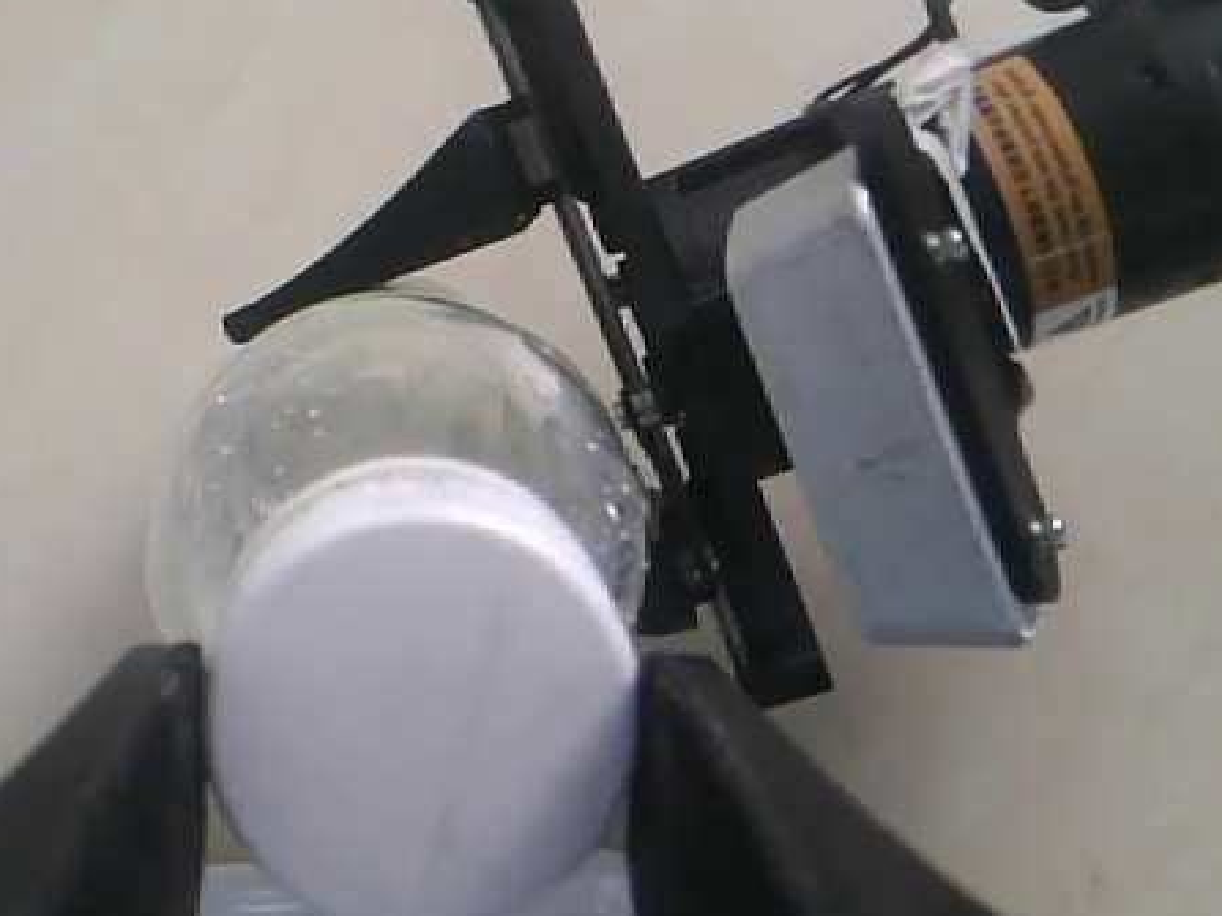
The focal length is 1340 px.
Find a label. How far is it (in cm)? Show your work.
Pixel: (1029, 140)
Edges: (1009, 57), (1083, 326)
Size in pixels = sqrt((1083 - 1009)^2 + (326 - 57)^2) = 279 px
True size: about 5.1 cm
Depth = focal length * true size / size in pixels = 1340 * 5.1 / 279 = 24.5 cm
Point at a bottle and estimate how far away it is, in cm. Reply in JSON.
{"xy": [403, 520], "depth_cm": 10.9}
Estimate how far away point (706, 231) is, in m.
0.247
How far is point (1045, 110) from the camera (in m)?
0.239
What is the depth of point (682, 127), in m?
0.347
